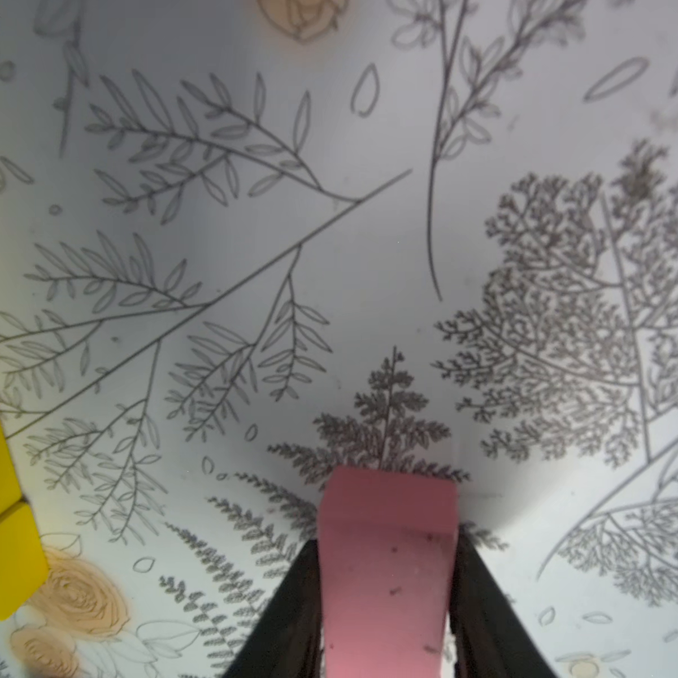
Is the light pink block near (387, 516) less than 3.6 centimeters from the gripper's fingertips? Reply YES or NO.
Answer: YES
